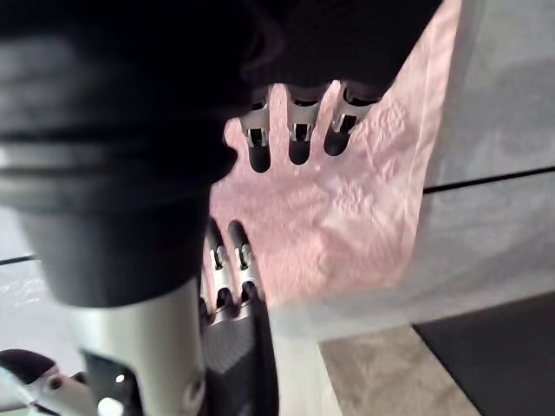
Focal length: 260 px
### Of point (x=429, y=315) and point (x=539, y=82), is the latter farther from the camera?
No.

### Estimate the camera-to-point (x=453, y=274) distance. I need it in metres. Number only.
0.386

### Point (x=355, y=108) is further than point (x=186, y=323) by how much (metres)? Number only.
0.067

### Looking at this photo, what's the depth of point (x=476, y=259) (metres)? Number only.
0.382

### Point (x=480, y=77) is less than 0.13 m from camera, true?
No.

